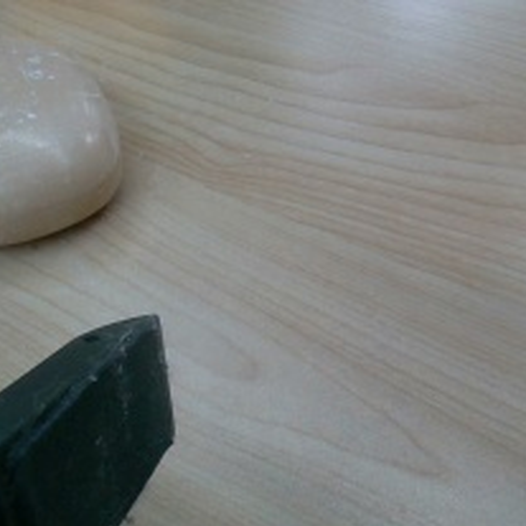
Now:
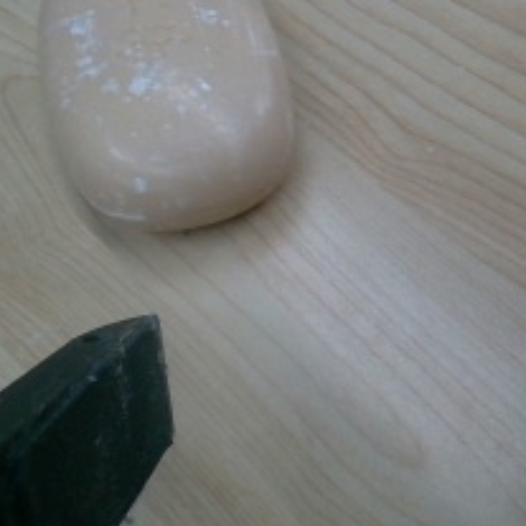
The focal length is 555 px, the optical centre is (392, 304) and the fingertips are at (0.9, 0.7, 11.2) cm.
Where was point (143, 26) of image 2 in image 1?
out of view
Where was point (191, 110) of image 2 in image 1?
[20, 132]
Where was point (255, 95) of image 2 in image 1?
[77, 118]
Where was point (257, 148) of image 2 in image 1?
[82, 154]
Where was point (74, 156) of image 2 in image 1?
out of view
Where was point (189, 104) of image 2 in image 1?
[17, 129]
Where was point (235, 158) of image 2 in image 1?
[62, 164]
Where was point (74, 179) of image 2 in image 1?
out of view
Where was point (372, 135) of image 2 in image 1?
[198, 155]
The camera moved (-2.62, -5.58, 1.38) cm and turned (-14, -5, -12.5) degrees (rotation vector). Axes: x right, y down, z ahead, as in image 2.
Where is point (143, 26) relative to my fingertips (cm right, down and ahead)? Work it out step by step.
Same point in image 1: out of view, so can't triangulate
Depth by eye ≈ 12.8 cm
Right of the camera = (x − centre x) × depth ÷ focal length = (143 − 392) × 12.8 ÷ 555 = -5.7 cm
Down from the camera = (y − centre y) × depth ÷ focal length = (26 − 304) × 12.8 ÷ 555 = -6.4 cm
Offset = (right, down, depth) − fingertips = (-5.7, -6.4, 12.8) − (0.9, 0.7, 11.2) = (-6.6, -7.1, 1.6) cm
Between the fingers? no
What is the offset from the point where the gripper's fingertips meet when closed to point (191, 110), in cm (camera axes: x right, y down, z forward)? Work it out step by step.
Same point in image 1: (20, 132)
Lens distortion: small
Without the rotation = (20, 132) rotated by (14, 5, 12.5) degrees = (107, -99)
Parallax in y = -99 − 110 = -209 px
Pixels from centre = -99 − 304 = -403 px
Depth = (focal length × move down − pixels from centre × move ahead) ÷ parallax = (555 × (-5.58) − (-403) × 1.38) ÷ (-209) = (-3096.9 − (-556.14)) ÷ (-209) = -2540.76 ÷ (-209) = 12.2 cm
Right of the camera = (x − centre x) × depth ÷ focal length = (191 − 392) × 12.2 ÷ 555 = -4.4 cm
Down from the camera = (y − centre y) × depth ÷ focal length = (110 − 304) × 12.2 ÷ 555 = -4.3 cm
Offset = (right, down, depth) − fingertips = (-4.4, -4.3, 12.2) − (0.9, 0.7, 11.2) = (-5.3, -5.0, 1.0) cm
Between the fingers? no
